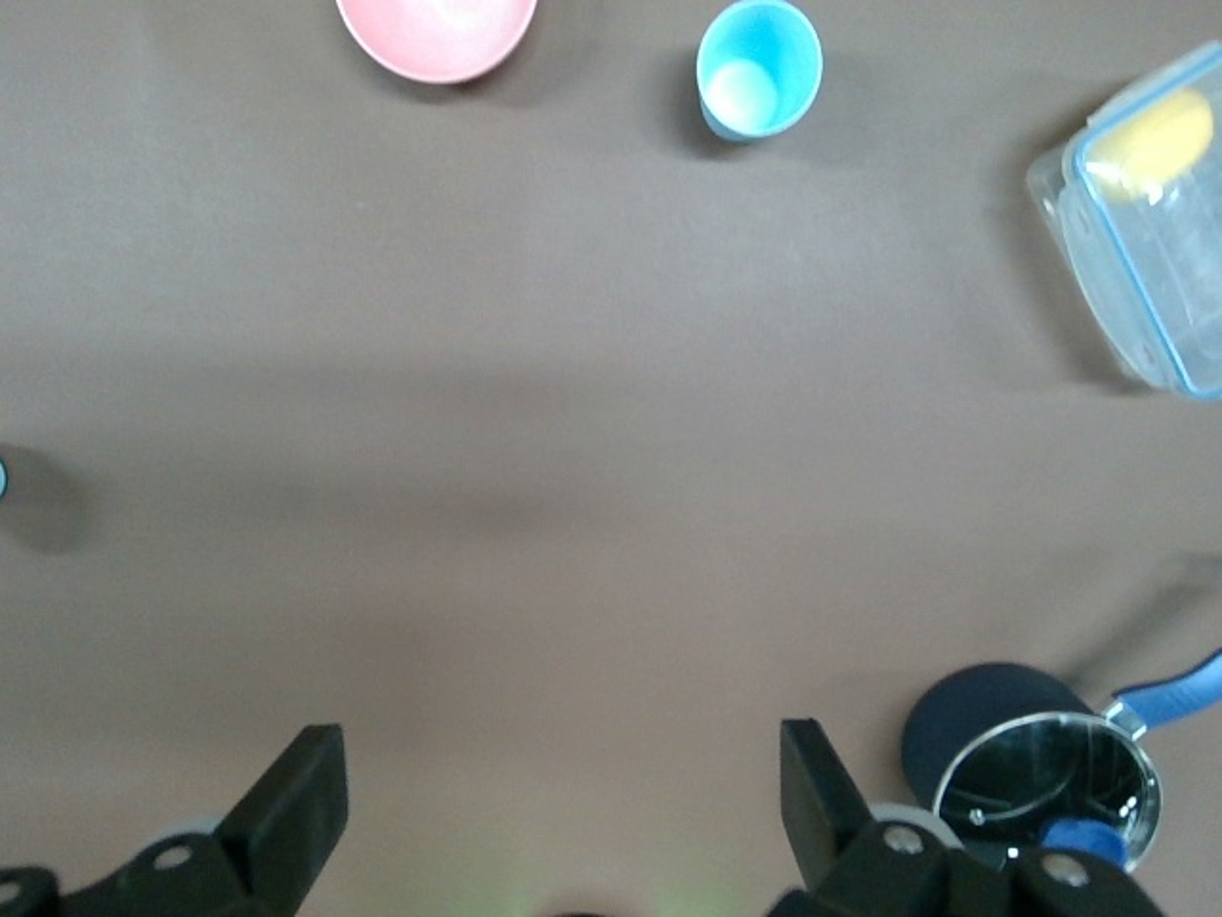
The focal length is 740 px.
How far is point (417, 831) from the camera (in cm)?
67.3
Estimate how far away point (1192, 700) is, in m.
0.535
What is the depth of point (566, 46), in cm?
52.0
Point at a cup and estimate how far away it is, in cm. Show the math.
Position in the image: (760, 52)
Endpoints: (697, 71), (821, 71)
Apparent size = 821 - 697 = 124 px
True size ~ 8.0 cm
Depth = focal length * true size / apparent size = 740 * 8.0 / 124 = 47.7 cm
